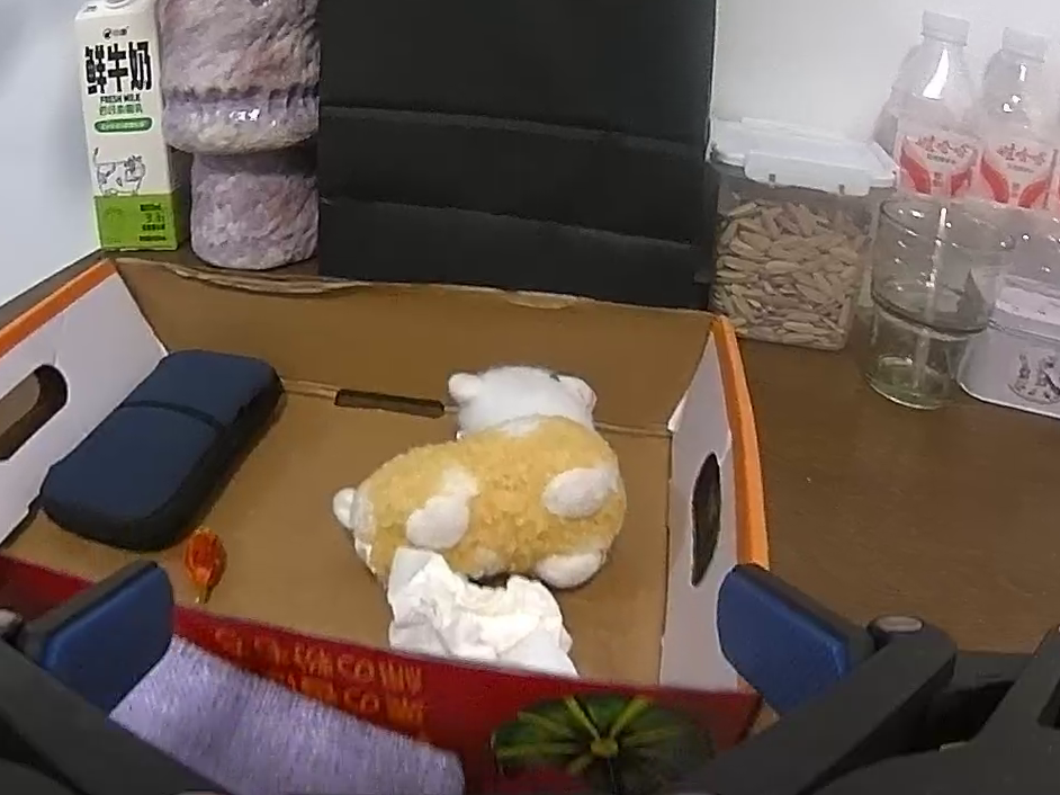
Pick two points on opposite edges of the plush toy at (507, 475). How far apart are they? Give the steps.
True span ≈ 8.9 cm
Edges: (377, 471), (621, 480)
Apparent span = √((621 - 377)² + (480 - 471)²) = 244 px
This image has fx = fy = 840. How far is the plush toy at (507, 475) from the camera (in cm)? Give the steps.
Depth = focal length · true span / apparent span = 840 · 8.9 / 244 = 30.6 cm
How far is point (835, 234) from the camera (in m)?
0.468
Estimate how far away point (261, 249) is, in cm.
61.2
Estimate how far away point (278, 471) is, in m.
0.389
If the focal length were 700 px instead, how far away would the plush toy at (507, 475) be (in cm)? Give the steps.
Depth = focal length · true span / apparent span = 700 · 8.9 / 244 = 25.5 cm
